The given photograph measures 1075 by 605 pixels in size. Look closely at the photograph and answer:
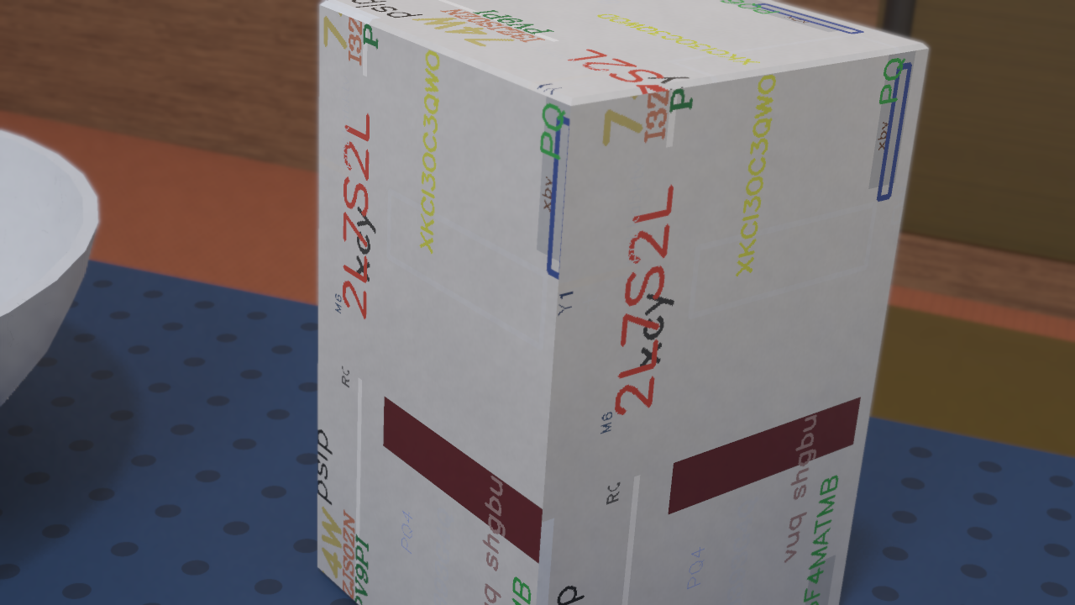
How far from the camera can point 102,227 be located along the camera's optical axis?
9.470 feet

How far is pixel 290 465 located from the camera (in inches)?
13.16

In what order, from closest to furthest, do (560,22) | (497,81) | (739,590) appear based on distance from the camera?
1. (497,81)
2. (560,22)
3. (739,590)

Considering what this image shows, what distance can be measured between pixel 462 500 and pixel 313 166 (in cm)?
305.4

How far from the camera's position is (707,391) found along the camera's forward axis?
0.808ft

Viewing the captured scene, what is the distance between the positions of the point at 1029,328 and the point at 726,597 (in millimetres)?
2571

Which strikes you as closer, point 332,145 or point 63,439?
point 332,145

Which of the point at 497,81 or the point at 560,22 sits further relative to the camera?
the point at 560,22

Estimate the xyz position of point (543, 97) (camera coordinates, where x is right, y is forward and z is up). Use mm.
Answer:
(1, 211, 28)

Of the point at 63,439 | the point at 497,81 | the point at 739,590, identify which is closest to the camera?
the point at 497,81

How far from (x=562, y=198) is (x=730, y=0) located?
79 millimetres

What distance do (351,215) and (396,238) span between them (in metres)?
0.014

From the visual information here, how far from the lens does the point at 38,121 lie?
346.5cm

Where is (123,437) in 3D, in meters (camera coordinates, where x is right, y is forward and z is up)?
(-0.092, 0.341, -0.030)

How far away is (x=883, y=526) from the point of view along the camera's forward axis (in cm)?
32.5

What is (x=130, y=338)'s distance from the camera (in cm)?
38.9

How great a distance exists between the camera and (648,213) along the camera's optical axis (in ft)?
0.733

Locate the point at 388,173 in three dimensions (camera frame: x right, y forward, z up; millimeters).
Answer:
(-24, 247, 21)

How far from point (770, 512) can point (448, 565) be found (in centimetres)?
5.8

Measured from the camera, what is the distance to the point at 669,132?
22.0 centimetres

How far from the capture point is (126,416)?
1.150ft

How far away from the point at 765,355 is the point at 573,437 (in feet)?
0.134
